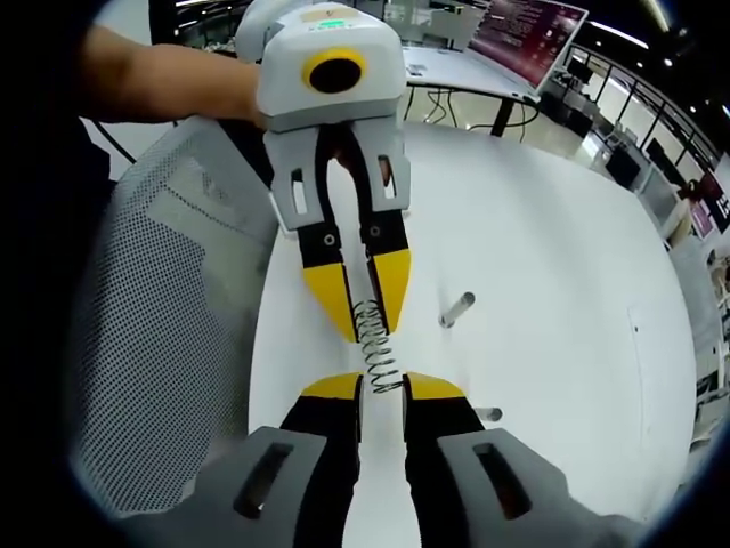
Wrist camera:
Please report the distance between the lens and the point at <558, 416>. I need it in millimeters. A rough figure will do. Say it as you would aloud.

One hundred seventy-four millimetres.

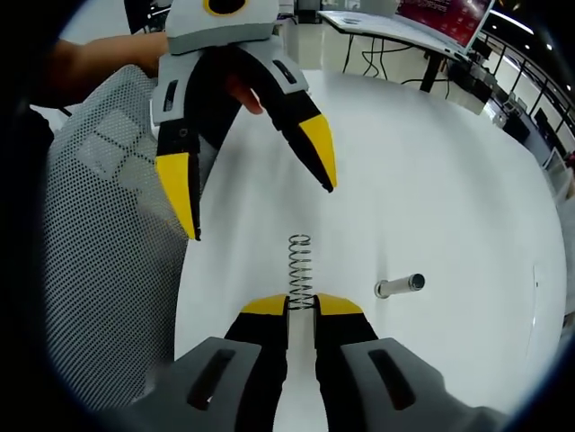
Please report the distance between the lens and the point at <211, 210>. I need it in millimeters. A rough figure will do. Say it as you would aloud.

One hundred eighty-seven millimetres.

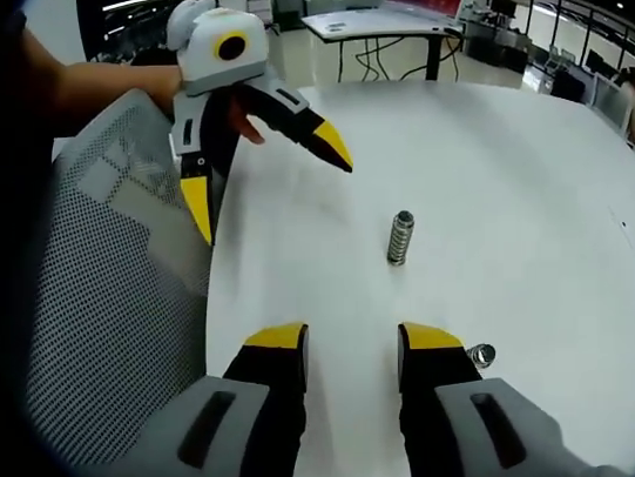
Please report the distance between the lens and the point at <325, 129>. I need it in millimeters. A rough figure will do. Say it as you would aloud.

One hundred ninety-nine millimetres.

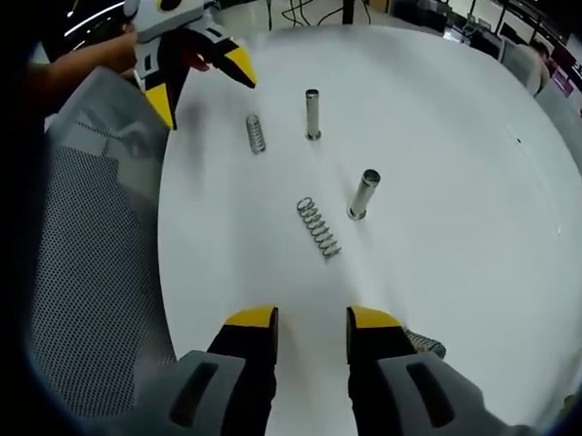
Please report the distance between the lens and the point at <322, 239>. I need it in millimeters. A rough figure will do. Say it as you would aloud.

One hundred sixty-one millimetres.

